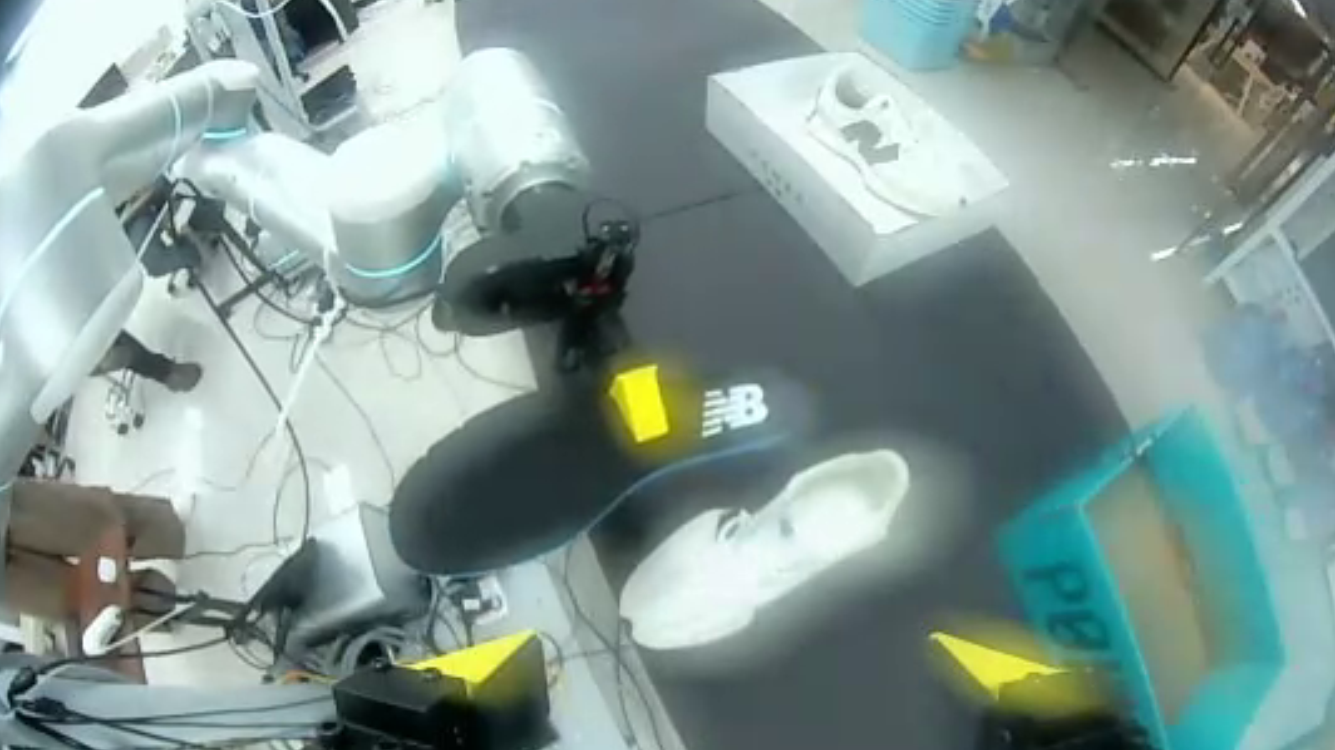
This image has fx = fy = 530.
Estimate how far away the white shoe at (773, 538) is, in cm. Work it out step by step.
Actual size ≈ 28.1 cm
Edge pixels: (631, 628), (900, 458)
Size in the image = √((900 − 631)² + (628 − 458)²) = 318 px
Depth = focal length × actual size ÷ size in the image = 530 × 28.1 ÷ 318 = 46.8 cm
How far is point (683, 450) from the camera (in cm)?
30.5
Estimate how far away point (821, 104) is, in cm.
67.7
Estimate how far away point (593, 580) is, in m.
1.18
